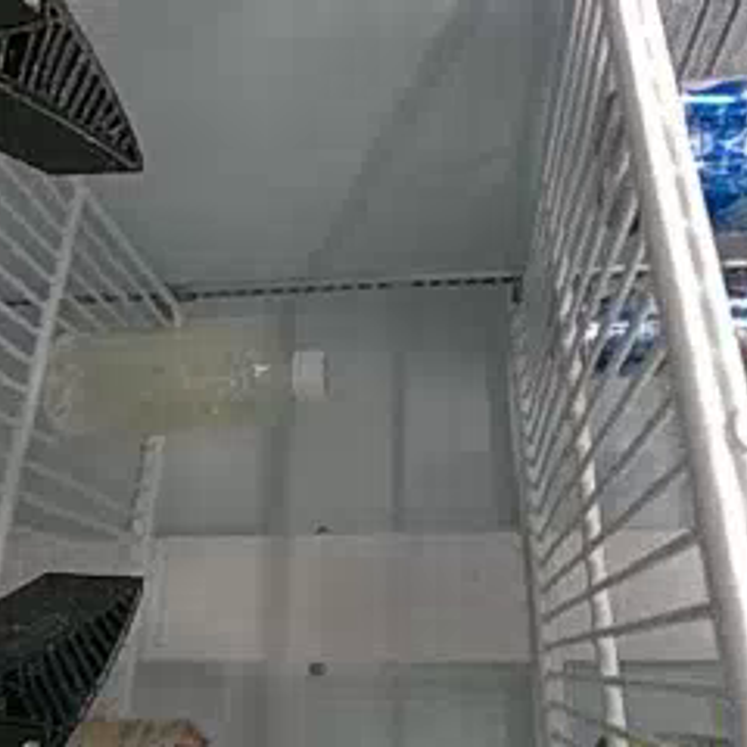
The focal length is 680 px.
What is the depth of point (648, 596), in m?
0.44
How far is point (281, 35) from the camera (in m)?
0.32
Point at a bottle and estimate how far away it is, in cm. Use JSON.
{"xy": [203, 375], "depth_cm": 35.8}
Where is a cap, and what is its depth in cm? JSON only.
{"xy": [309, 359], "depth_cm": 37.4}
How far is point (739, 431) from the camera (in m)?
0.14
